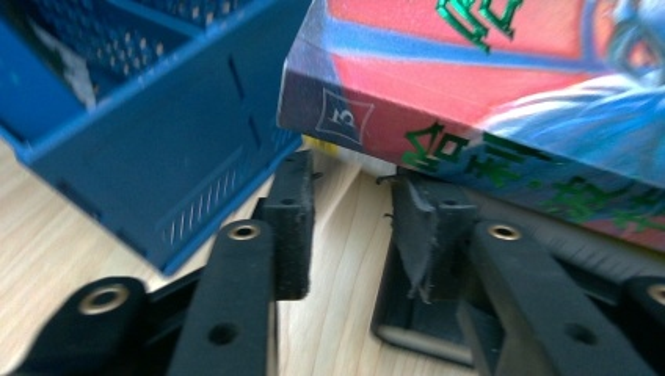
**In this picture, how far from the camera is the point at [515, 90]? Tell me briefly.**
Along the camera's viewing axis, the point at [515, 90] is 8.4 cm out.

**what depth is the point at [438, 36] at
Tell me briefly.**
The camera sees the point at [438, 36] at a depth of 8.8 cm.

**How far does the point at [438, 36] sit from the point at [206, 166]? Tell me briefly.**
Straight-line distance, the point at [206, 166] to the point at [438, 36]: 12.5 cm.

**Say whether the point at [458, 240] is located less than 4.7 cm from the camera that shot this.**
no

